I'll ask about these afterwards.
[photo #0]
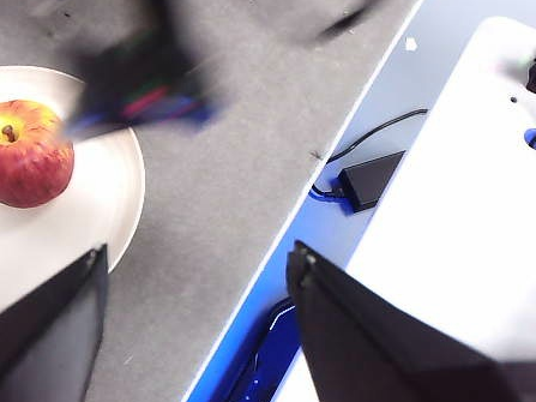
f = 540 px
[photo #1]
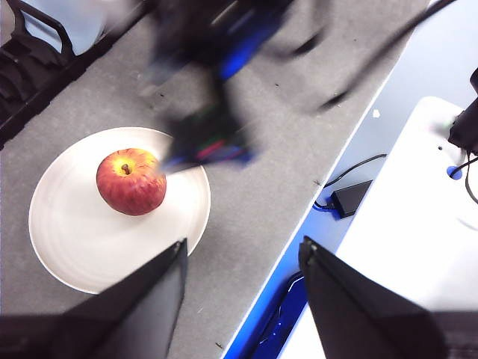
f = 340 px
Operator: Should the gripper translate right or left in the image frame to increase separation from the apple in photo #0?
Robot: right
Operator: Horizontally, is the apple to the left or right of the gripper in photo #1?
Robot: left
